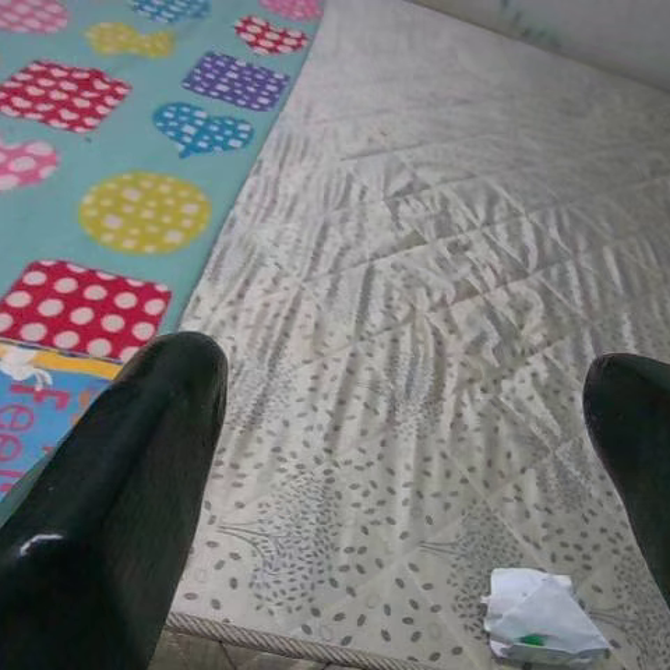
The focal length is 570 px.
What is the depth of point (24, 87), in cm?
66.9
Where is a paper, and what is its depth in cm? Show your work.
Position in the image: (533, 621)
Opposite edges: (487, 610), (593, 623)
Size in pixels = sqrt((593 - 487)^2 + (623 - 610)^2) = 107 px
Physical size: about 7.3 cm
Distance from the camera = focal length * physical size / size in pixels = 570 * 7.3 / 107 = 38.9 cm
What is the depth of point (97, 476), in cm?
6.1
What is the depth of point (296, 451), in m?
0.46
